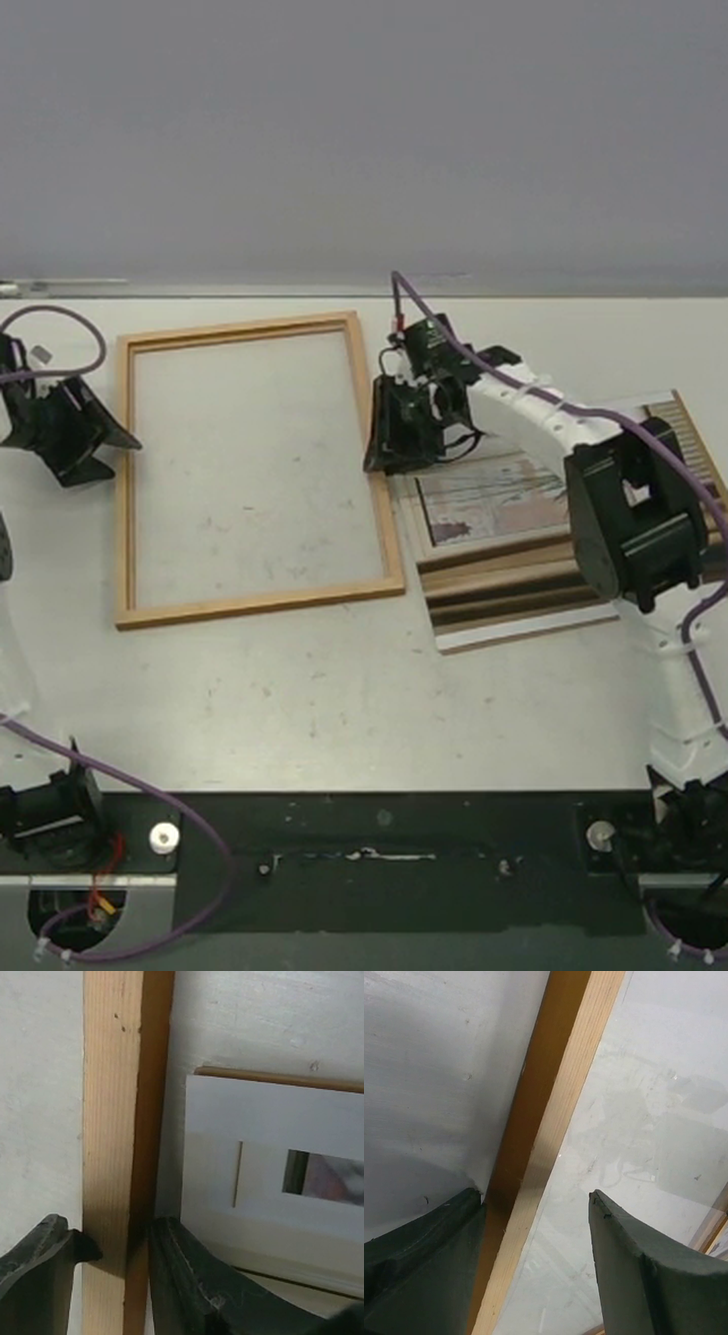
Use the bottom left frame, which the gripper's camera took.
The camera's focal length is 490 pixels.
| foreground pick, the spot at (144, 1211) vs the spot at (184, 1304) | the spot at (184, 1304) |
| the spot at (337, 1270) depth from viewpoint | 5.4 inches |
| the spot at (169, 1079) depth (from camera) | 5.2 inches |
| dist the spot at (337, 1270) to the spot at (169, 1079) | 2.7 inches |
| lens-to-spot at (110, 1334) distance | 6.2 inches |
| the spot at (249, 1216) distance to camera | 5.5 inches |
